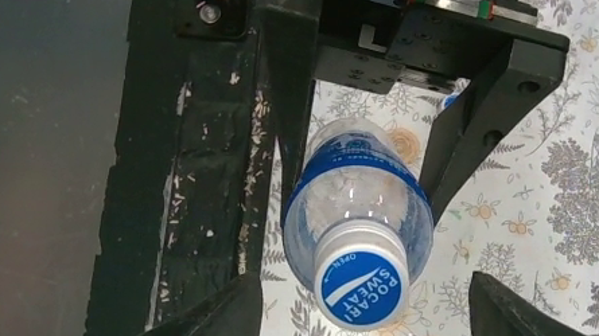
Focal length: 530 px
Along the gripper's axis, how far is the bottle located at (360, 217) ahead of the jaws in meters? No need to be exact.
0.04
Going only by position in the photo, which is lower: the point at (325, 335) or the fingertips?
the point at (325, 335)
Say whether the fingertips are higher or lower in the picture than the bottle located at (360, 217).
lower
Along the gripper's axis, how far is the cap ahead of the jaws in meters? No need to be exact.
0.01
